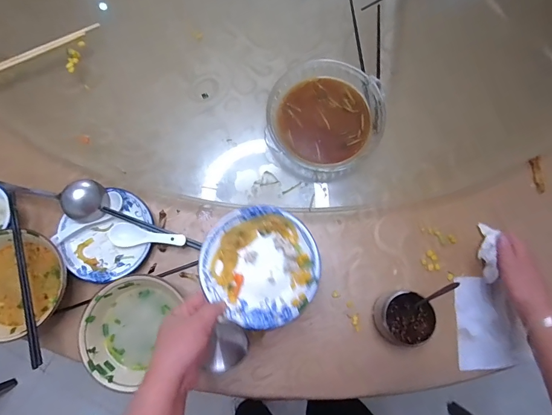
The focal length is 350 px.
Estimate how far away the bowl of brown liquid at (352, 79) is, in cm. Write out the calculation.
Opposite edges: (326, 58), (326, 183)
Real size parallel to the image plane ≈ 21.7 cm
Size in the image = 183 - 58 = 125 px
Distance from the camera = focal length · real size / size in the image = 350 · 21.7 / 125 = 60.8 cm
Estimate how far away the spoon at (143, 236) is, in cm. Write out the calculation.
Opposite edges: (107, 235), (185, 236)
Real size parallel to the image plane ≈ 13.0 cm
Size in the image = √((185 - 107)² + (236 - 235)²) = 78 px
Distance from the camera = focal length · real size / size in the image = 350 · 13.0 / 78 = 58.3 cm
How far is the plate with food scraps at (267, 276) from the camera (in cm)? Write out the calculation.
Opposite edges: (259, 205), (259, 330)
Real size parallel to the image plane ≈ 16.3 cm
Size in the image = 330 - 205 = 125 px
Distance from the camera = focal length · real size / size in the image = 350 · 16.3 / 125 = 45.6 cm
